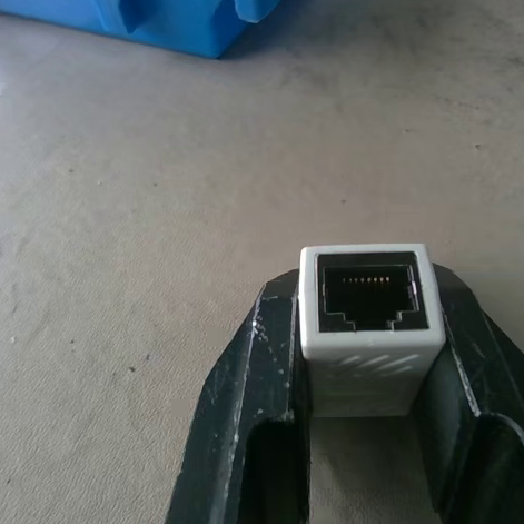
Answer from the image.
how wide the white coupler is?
21 millimeters
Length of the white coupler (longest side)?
31 millimeters
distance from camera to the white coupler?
65 millimeters
